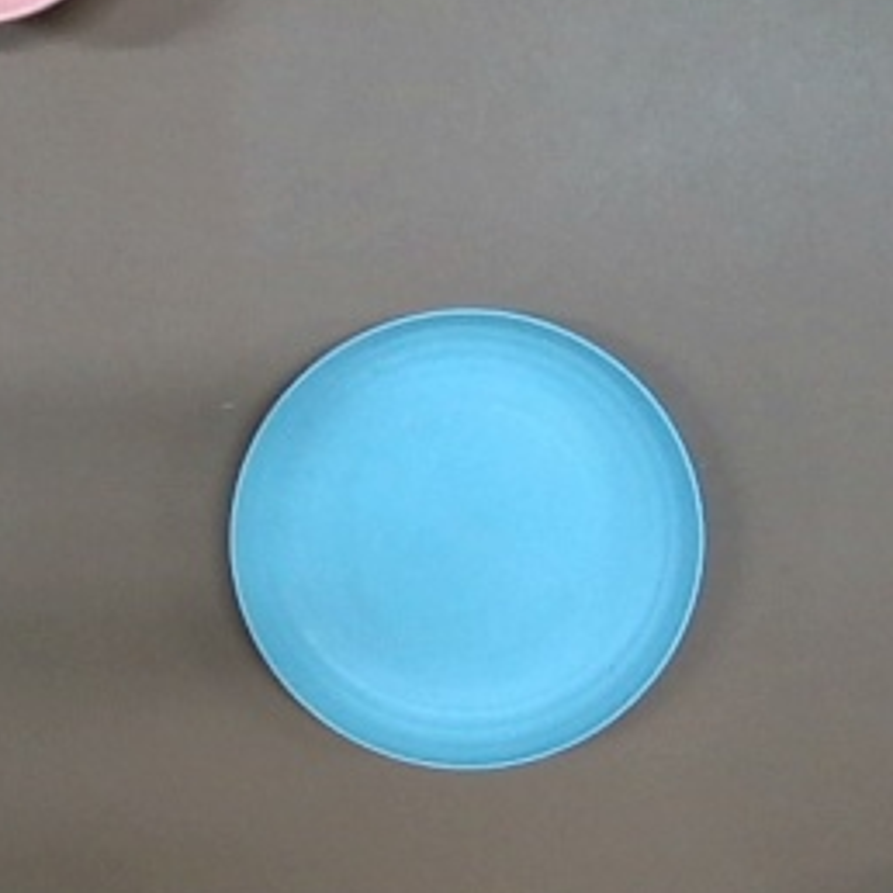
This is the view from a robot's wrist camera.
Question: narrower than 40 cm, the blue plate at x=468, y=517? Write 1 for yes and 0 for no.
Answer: 1

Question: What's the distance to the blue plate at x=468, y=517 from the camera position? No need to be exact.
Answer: Maybe 58 cm.

